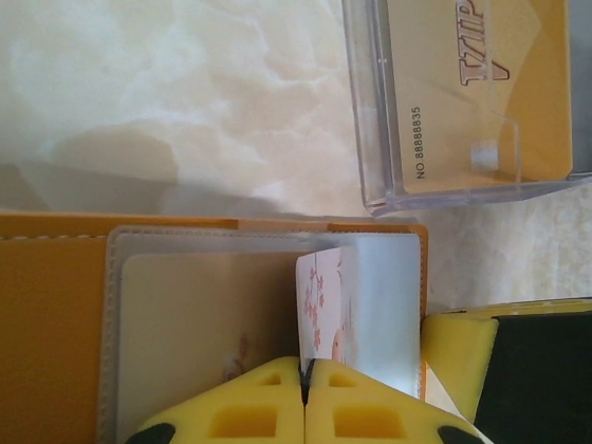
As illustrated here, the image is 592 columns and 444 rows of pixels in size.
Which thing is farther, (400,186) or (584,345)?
(400,186)

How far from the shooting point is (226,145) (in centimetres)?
10.6

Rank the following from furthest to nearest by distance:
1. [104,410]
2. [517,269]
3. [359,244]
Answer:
[517,269]
[359,244]
[104,410]

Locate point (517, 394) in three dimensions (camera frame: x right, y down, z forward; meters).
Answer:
(0.068, 0.053, 0.124)

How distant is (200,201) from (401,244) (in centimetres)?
8.2

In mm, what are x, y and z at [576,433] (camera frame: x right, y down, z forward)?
(79, 60, 114)

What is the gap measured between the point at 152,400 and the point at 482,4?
149 millimetres

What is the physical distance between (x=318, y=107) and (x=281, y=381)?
8.3 cm

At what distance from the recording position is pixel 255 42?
0.112 metres

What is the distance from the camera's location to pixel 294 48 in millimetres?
123

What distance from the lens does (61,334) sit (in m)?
0.074

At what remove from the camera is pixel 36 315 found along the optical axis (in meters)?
0.071

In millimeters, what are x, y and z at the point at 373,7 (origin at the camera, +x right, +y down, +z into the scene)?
(28, -76, 149)

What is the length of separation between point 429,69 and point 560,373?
104 millimetres

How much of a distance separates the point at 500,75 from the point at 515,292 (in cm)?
16.6

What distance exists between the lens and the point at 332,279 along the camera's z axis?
120 mm

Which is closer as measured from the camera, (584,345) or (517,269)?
(584,345)

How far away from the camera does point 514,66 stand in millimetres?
135

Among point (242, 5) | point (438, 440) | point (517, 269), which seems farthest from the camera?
point (517, 269)

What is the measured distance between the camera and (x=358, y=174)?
0.471ft

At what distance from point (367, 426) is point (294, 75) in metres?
0.095

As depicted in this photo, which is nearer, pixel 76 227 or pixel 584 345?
pixel 76 227

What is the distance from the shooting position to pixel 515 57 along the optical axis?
134mm
